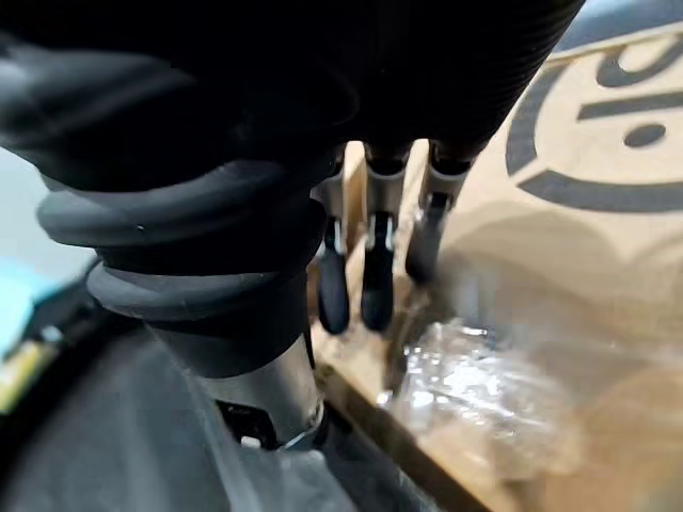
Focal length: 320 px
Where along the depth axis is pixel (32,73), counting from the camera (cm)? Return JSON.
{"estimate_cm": 3.9}
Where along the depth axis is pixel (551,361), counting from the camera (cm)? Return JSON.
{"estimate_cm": 14.3}
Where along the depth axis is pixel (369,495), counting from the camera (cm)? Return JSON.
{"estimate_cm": 9.9}
